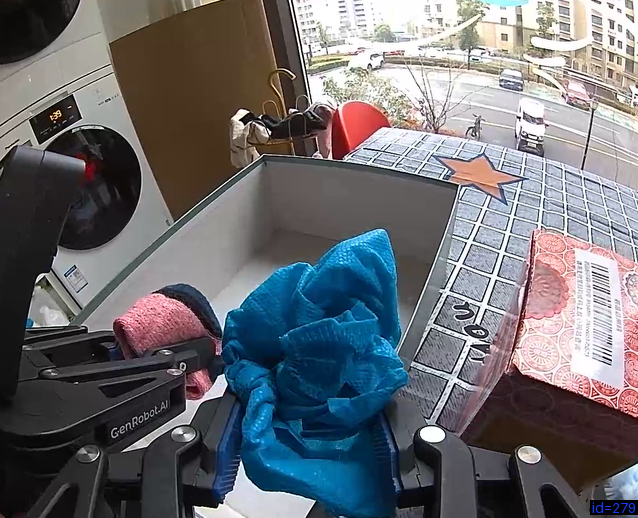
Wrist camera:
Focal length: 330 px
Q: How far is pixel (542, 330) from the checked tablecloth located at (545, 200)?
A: 40.9 cm.
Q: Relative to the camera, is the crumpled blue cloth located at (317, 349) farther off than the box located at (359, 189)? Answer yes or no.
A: No.
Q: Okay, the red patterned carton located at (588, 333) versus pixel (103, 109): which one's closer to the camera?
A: The red patterned carton located at (588, 333).
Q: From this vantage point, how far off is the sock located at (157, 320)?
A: 15.3 cm.
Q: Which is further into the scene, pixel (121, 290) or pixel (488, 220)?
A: Pixel (488, 220).
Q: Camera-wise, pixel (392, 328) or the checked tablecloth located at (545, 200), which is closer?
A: Pixel (392, 328).
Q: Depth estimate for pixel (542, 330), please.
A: 8.2 cm.
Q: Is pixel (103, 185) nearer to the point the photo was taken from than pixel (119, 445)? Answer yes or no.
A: No.
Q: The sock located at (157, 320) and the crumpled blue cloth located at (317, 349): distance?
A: 10.4 cm.
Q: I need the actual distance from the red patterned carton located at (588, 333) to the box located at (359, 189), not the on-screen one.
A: 24.5 cm.
